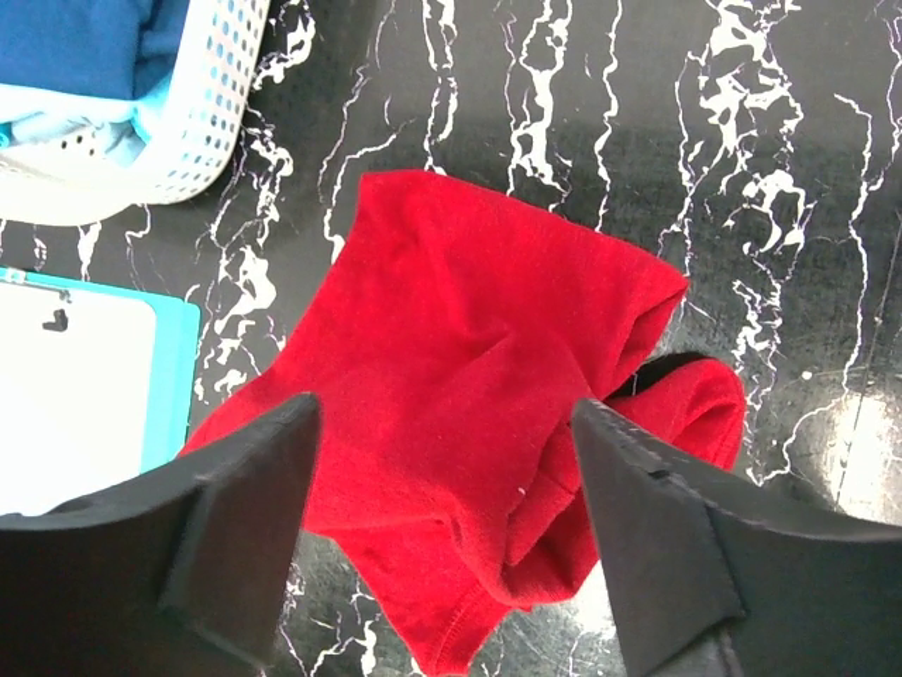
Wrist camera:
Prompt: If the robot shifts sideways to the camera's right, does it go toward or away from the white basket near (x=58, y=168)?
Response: Away from

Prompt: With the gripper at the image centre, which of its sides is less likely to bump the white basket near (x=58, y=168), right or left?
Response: Right

